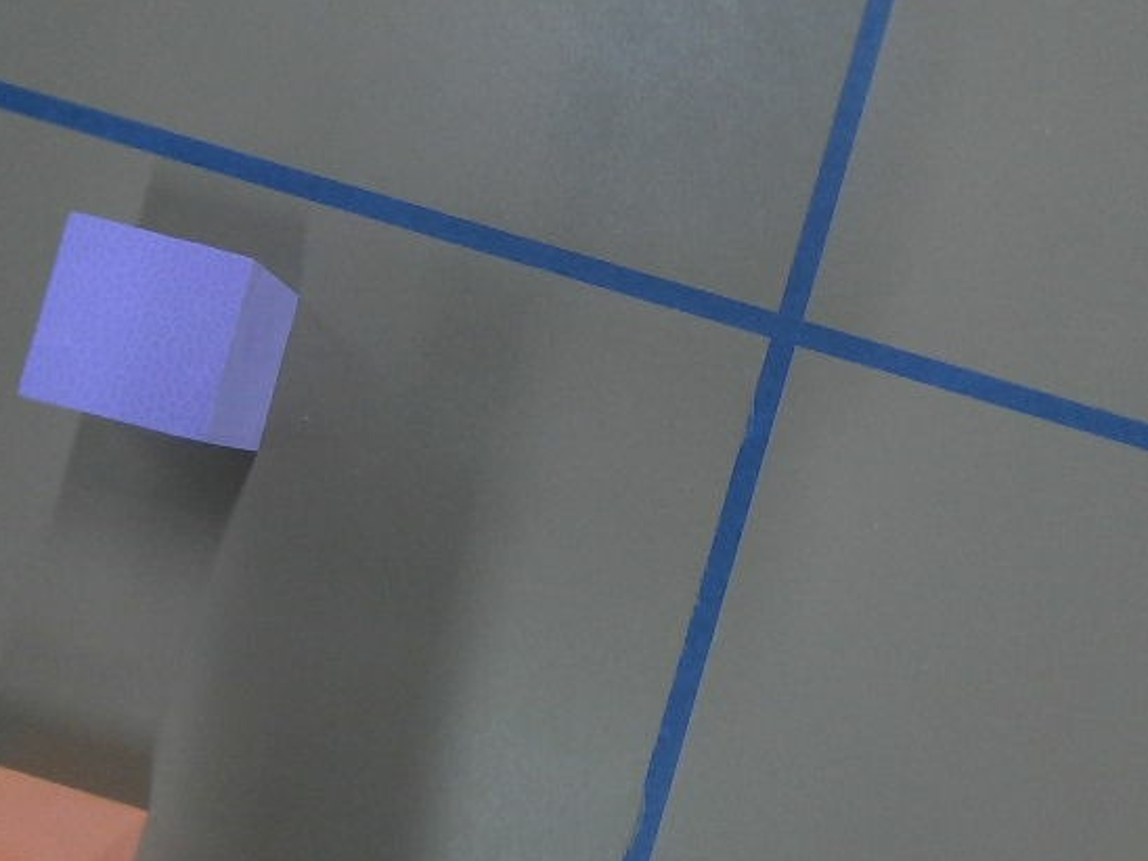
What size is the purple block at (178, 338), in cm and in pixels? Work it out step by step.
Physical span ≈ 7.9 cm
Edge pixels: (44, 302), (279, 365)
Span in the image = √((279 − 44)² + (365 − 302)²) = 243 px
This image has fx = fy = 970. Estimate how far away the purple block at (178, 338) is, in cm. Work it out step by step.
Distance from the camera = focal length × physical span / span in the image = 970 × 7.9 / 243 = 31.5 cm
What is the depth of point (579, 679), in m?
0.36
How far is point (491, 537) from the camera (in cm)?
36.6
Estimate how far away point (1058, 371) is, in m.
0.38
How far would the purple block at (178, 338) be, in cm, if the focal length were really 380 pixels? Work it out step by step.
Distance from the camera = focal length × physical span / span in the image = 380 × 7.9 / 243 = 12.4 cm
